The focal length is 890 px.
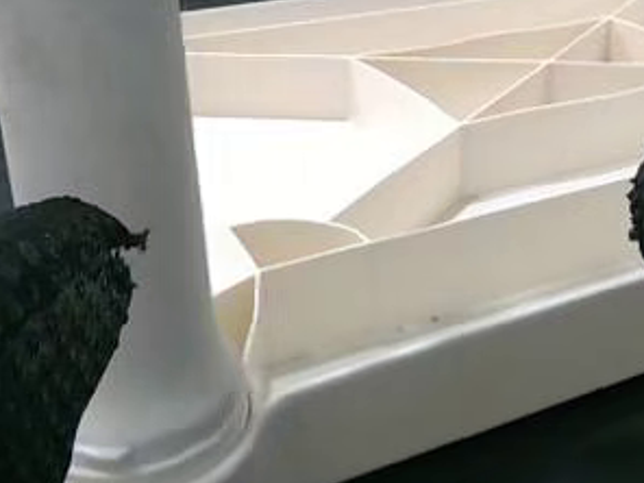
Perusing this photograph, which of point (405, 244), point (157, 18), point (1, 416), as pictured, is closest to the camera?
point (1, 416)

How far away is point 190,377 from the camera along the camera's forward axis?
0.17 metres

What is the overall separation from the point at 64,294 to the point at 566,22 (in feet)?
1.46

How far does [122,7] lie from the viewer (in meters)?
0.14

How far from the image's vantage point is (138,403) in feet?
0.56

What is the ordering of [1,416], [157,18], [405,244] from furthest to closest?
[405,244] → [157,18] → [1,416]

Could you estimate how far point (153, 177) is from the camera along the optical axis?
150 mm

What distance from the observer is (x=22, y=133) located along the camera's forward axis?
14.8 cm

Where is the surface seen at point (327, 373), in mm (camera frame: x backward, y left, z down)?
(-197, -1, 28)

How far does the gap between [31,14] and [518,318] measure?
129 millimetres

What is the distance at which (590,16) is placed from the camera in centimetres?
48.5

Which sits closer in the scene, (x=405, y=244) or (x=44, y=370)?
(x=44, y=370)

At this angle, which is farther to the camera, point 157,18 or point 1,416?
point 157,18

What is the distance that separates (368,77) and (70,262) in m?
0.30

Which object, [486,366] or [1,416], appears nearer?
[1,416]

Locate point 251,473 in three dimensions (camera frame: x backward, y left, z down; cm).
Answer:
(-18.8, 1.4, 4.7)

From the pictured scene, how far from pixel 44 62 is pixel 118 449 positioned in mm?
75

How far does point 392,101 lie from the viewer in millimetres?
354

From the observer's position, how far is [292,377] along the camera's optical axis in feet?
0.65

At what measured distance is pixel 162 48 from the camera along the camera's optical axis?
147mm

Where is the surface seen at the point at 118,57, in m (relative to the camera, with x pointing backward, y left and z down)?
(-0.142, 0.033, -0.030)

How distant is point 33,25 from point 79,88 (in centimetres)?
1.2
